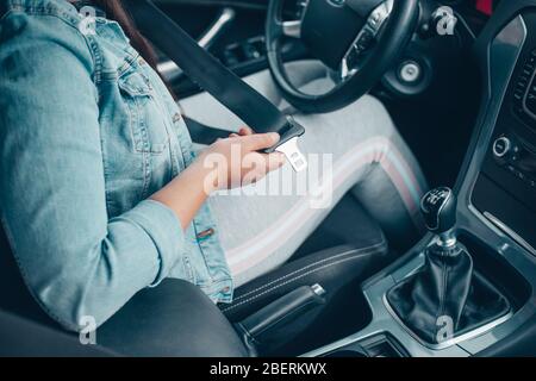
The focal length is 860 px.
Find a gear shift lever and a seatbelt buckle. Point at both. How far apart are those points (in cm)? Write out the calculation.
Gear shift lever: pixel (444, 281), depth ≈ 122.0 cm
Seatbelt buckle: pixel (291, 144), depth ≈ 118.3 cm
Gap across the image ≈ 29.3 cm
Depth gap = 122.0 − 118.3 = 3.7 cm
Straight-line distance = √(gap across the image² + depth gap²) = √(29.3² + 3.7²) = 29.5 cm
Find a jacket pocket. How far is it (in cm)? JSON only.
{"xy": [143, 113], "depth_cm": 104.6}
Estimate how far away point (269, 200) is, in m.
1.277
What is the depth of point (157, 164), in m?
1.062
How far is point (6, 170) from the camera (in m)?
0.883
